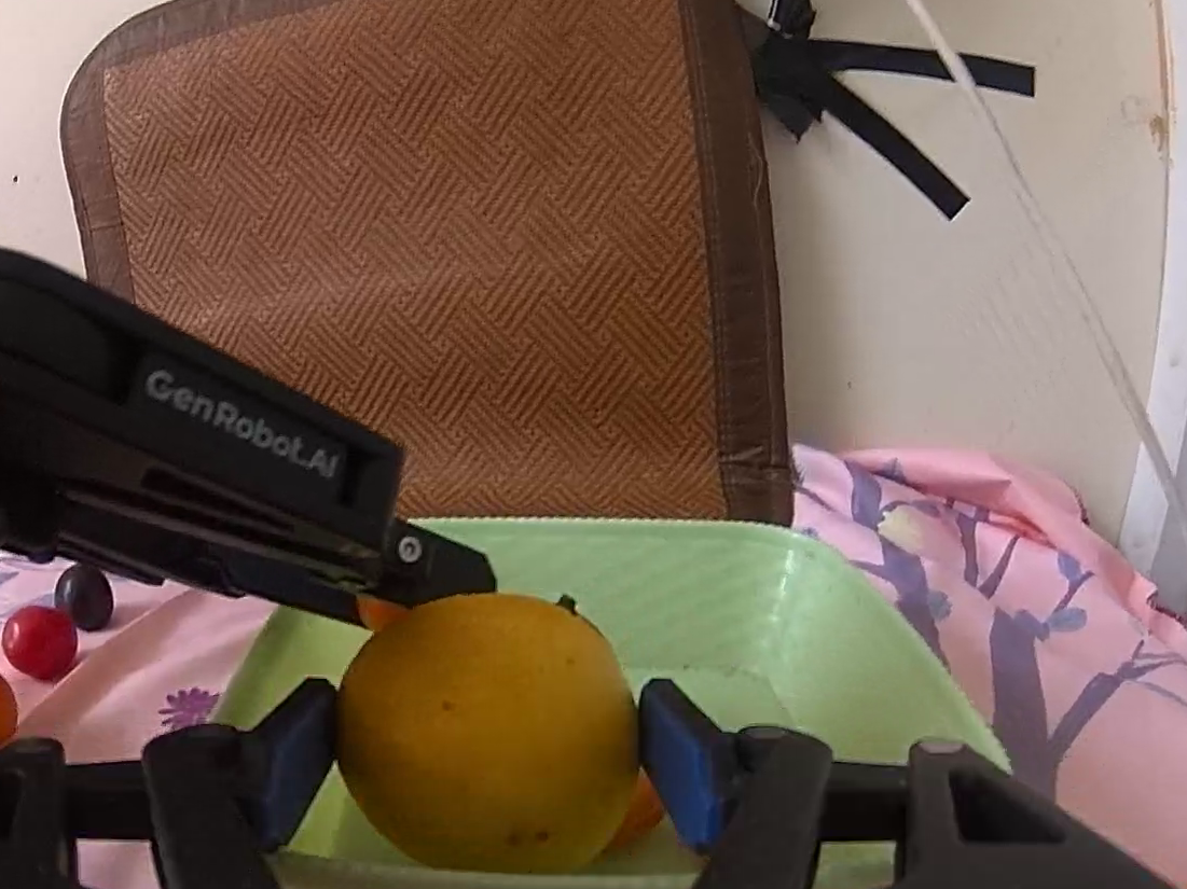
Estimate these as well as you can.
direct distance the matte yellow lemon at (487, 744)–the green basket at (762, 622): 174mm
the matte yellow lemon at (487, 744) grip opening: 49mm
distant one of the matte yellow lemon at (487, 744), the green basket at (762, 622): the green basket
